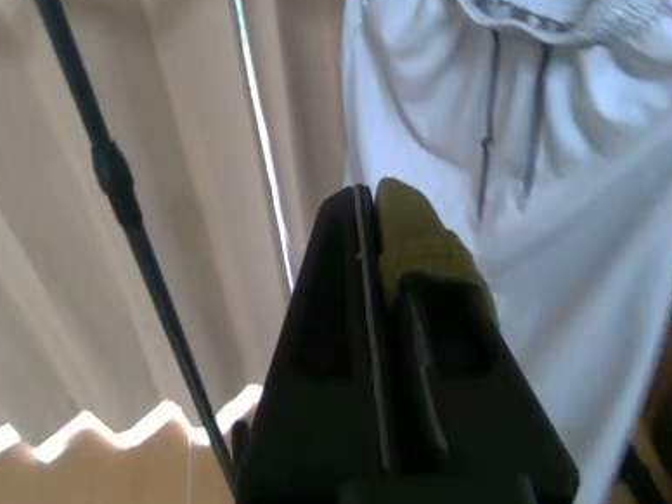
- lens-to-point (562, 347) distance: 629 millimetres
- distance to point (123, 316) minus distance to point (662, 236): 596 millimetres
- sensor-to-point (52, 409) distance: 1234 millimetres
